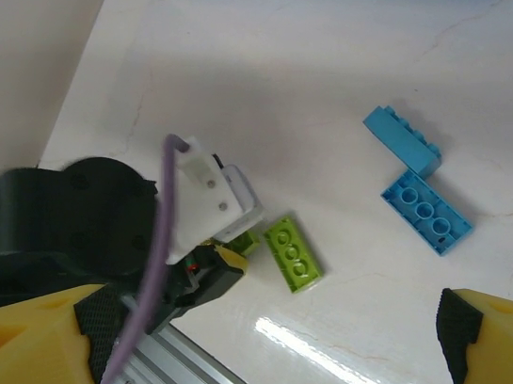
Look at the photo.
Q1. Tell me if the blue brick at pixel 440,226 is on the left or right side of the fingertips as seen in the image.
(a) left
(b) right
A1. b

Q2. Someone wants to drag the blue brick at pixel 440,226 to the green brick at pixel 298,266. Do they drag it right or left in the picture?
(a) right
(b) left
A2. b

